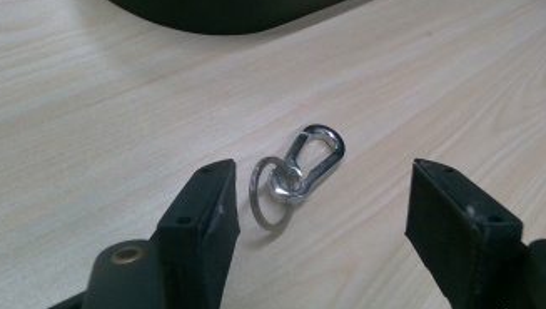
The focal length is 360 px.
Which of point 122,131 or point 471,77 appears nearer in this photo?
point 122,131

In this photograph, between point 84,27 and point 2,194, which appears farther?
point 84,27

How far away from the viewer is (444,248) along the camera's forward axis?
8.0 cm

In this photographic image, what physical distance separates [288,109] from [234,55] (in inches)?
1.61

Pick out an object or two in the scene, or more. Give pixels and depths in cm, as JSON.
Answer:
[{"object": "carabiner clip", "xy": [313, 157], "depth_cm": 17.1}]

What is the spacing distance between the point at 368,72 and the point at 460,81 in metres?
0.070

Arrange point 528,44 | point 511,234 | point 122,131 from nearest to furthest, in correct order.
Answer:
point 511,234 < point 122,131 < point 528,44

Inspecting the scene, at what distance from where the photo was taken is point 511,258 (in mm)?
68

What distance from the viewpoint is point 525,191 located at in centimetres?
19.7

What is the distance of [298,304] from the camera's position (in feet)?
0.440

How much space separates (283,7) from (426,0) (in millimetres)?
136

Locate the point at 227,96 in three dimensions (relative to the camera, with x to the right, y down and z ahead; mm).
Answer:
(-21, -28, 176)

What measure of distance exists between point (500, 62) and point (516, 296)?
244 mm

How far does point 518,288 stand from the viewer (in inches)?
2.65

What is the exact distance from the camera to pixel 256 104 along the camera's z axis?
0.178 m

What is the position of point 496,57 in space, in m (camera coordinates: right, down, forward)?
(0.165, -0.071, 0.260)

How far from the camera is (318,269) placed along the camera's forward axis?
0.143 metres

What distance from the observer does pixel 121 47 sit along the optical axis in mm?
174
